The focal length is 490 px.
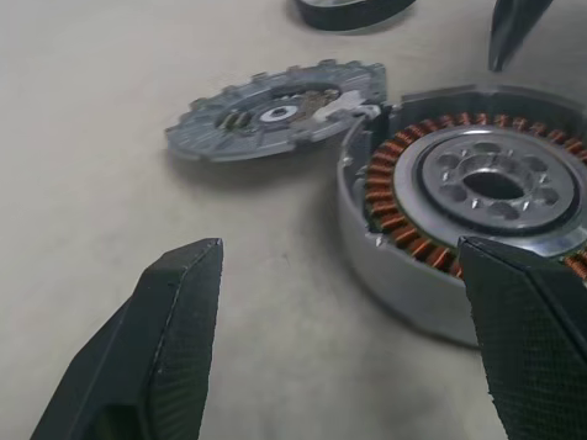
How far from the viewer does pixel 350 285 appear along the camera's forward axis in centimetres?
13.8

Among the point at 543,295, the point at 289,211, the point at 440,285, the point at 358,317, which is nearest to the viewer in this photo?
the point at 543,295

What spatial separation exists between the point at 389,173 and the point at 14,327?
116 mm

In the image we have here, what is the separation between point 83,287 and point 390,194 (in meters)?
0.094

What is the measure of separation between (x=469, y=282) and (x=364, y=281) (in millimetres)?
38

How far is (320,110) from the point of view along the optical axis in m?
0.170

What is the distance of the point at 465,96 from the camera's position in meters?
0.158

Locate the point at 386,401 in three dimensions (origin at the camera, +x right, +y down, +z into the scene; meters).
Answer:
(0.022, 0.043, 0.115)

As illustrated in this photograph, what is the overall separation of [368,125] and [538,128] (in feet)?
0.168

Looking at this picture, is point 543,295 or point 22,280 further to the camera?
point 22,280

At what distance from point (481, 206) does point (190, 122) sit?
0.110m

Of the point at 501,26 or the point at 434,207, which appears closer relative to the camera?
the point at 434,207

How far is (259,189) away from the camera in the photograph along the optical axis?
0.165 metres

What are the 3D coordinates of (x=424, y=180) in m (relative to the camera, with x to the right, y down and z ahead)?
(0.035, -0.010, 0.130)

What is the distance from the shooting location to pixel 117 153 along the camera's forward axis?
18.6 centimetres

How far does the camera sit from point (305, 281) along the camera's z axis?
140mm

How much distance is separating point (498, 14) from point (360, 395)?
12.1cm

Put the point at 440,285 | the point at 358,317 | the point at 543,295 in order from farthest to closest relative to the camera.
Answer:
the point at 358,317, the point at 440,285, the point at 543,295

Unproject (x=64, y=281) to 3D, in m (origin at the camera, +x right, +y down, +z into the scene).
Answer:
(-0.070, 0.019, 0.148)

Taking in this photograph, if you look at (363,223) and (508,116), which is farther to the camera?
(508,116)

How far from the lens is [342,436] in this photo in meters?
0.111

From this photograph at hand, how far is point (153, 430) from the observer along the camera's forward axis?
0.061 meters

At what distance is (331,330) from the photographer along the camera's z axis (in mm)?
129
